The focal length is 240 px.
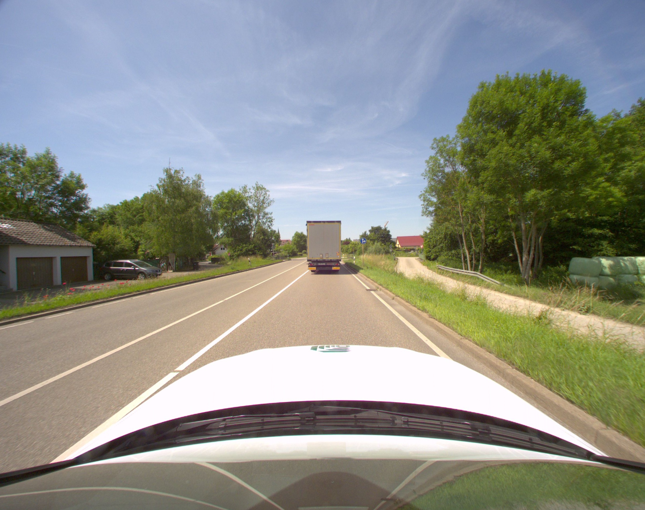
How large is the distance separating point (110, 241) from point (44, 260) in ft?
17.0

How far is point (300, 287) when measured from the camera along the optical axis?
11.0 meters

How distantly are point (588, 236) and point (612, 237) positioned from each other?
217 centimetres

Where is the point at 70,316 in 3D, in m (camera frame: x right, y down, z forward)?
(-6.79, 1.63, 6.39)

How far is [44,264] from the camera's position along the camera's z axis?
57.0 feet

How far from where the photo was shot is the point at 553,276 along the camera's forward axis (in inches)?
805

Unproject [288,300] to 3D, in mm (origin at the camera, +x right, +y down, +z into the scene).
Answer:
(-1285, 1551, 8012)

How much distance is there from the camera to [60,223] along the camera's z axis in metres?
22.5

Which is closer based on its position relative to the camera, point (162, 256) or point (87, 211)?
point (87, 211)

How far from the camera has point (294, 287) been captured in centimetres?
1107

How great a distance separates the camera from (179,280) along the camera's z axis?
13.0 metres

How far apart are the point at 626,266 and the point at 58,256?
41.3 metres

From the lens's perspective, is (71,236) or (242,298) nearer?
(242,298)

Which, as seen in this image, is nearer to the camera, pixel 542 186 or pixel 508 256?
pixel 542 186

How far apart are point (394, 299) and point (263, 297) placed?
15.0ft

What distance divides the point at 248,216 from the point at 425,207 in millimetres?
30550

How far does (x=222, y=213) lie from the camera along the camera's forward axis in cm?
4295

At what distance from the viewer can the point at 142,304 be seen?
303 inches

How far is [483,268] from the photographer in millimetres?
24756

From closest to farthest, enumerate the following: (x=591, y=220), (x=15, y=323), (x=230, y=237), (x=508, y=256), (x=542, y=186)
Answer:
1. (x=15, y=323)
2. (x=542, y=186)
3. (x=591, y=220)
4. (x=508, y=256)
5. (x=230, y=237)

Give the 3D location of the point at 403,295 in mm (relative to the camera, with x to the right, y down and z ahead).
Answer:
(2354, 1284, 7463)

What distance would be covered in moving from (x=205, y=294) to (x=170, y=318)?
11.8 feet

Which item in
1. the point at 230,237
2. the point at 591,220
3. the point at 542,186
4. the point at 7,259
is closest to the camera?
the point at 542,186
